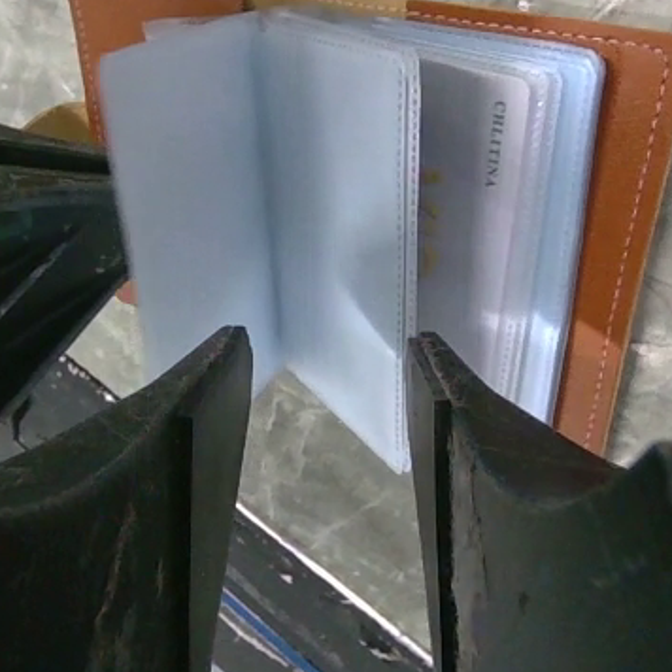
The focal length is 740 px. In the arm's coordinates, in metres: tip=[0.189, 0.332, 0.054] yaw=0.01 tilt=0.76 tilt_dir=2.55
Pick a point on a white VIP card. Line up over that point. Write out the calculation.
White VIP card: at (474, 106)
Spot straight below the gripper: (378, 310)
Error right in the picture ≈ 0.010 m
Error up in the picture ≈ 0.043 m
Picture right, in the arm's axes = (cos(yaw), sin(yaw)) = (cos(0.01), sin(0.01)) = (1.000, 0.010)
Picture up, in the arm's axes = (-sin(yaw), cos(yaw)) = (-0.010, 1.000)
Move = error right · picture right + error up · picture up = 0.010 · (1.000, 0.010) + 0.043 · (-0.010, 1.000) = (0.010, 0.043) m
Goal = tip + move = (0.189, 0.332) + (0.010, 0.043) = (0.199, 0.375) m
Length of the move = √(0.010² + 0.043²) = 0.044 m
Lined up already (within 0.02 m)? 0.044 ≥ 0.02, so no
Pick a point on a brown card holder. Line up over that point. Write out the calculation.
Brown card holder: at (112, 2)
Spot straight below the gripper: (378, 310)
Error right in the picture ≈ -0.108 m
Error up in the picture ≈ 0.050 m
Picture right, in the arm's axes = (cos(yaw), sin(yaw)) = (cos(0.01), sin(0.01)) = (1.000, 0.010)
Picture up, in the arm's axes = (-sin(yaw), cos(yaw)) = (-0.010, 1.000)
Move = error right · picture right + error up · picture up = -0.108 · (1.000, 0.010) + 0.050 · (-0.010, 1.000) = (-0.108, 0.049) m
Goal = tip + move = (0.189, 0.332) + (-0.108, 0.049) = (0.081, 0.381) m
Length of the move = √((-0.108)² + 0.049²) = 0.119 m
Lined up already (within 0.02 m)? 0.119 ≥ 0.02, so no
